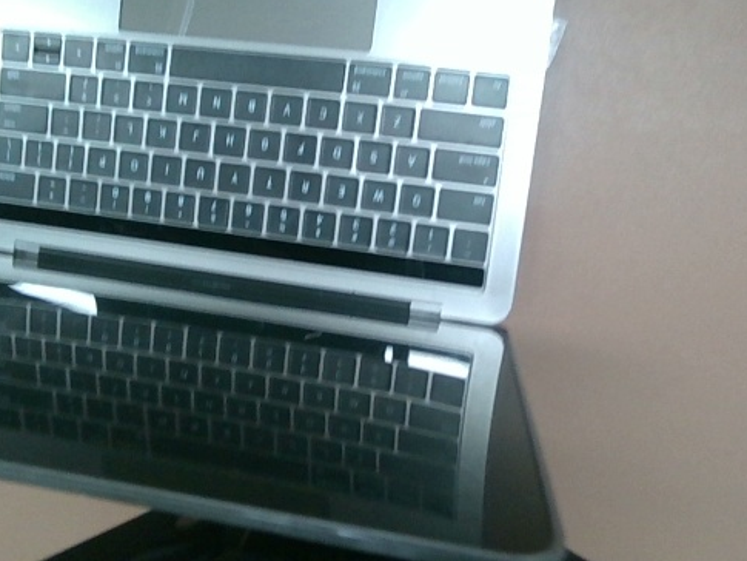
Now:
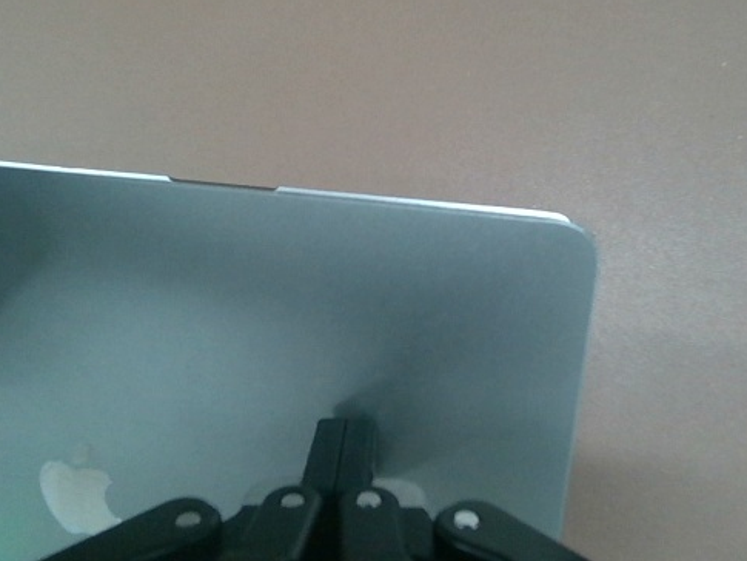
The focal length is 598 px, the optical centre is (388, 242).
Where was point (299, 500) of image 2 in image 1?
on the gripper
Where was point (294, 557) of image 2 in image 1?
on the gripper
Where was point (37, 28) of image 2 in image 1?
out of view
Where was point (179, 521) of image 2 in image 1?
on the gripper
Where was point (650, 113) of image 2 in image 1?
out of view
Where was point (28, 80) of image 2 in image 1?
out of view
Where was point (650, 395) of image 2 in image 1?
[618, 27]
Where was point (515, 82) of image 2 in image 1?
out of view
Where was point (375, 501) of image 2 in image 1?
on the gripper
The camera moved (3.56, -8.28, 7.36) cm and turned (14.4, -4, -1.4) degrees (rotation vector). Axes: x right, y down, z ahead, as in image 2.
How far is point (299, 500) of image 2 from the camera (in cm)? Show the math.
Match in image 1: it moves with the camera, so can't triangulate
Depth ≈ 11.7 cm
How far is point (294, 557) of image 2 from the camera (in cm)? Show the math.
Match in image 1: it moves with the camera, so can't triangulate
Depth ≈ 9.7 cm
